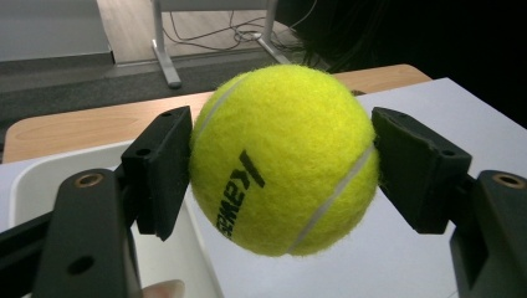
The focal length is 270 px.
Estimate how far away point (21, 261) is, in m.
0.06
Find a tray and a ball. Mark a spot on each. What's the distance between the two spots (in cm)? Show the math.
Tray: pixel (39, 186), depth ≈ 18.3 cm
Ball: pixel (282, 157), depth ≈ 6.2 cm
Gap across the image ≈ 16.0 cm
Depth gap = 18.3 - 6.2 = 12.1 cm
Distance = √(gap across the image² + depth gap²) = √(16.0² + 12.1²) = 20.1 cm
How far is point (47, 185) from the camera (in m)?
0.19
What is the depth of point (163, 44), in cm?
172.0
